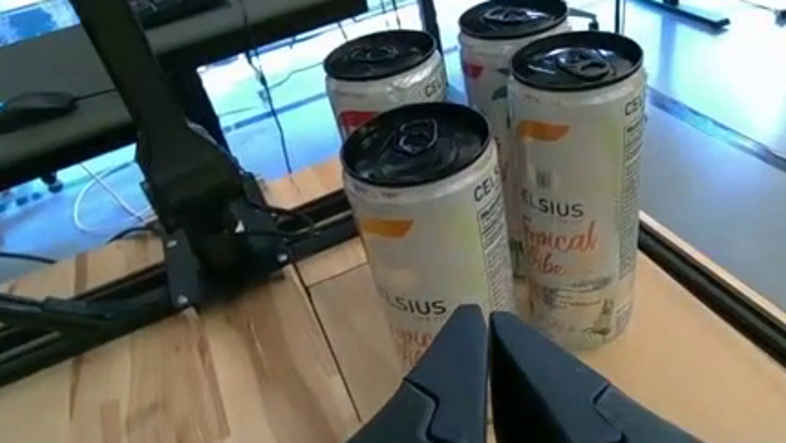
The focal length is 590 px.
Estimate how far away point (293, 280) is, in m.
0.63
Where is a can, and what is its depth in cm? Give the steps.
Position in the image: (421, 163)
Endpoints: (366, 249), (503, 205)
Span in pixels = √((503 − 366)² + (249 − 205)²) = 144 px
Physical span ≈ 5.2 cm
Depth = focal length × physical span ÷ span in pixels = 590 × 5.2 ÷ 144 = 21.3 cm
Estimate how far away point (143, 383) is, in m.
0.55
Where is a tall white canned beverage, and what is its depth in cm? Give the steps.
Position in the image: (580, 79)
Endpoints: (521, 190), (637, 190)
Span in pixels = 637 − 521 = 116 px
Physical span ≈ 5.0 cm
Depth = focal length × physical span ÷ span in pixels = 590 × 5.0 ÷ 116 = 25.4 cm
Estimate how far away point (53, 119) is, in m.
0.91
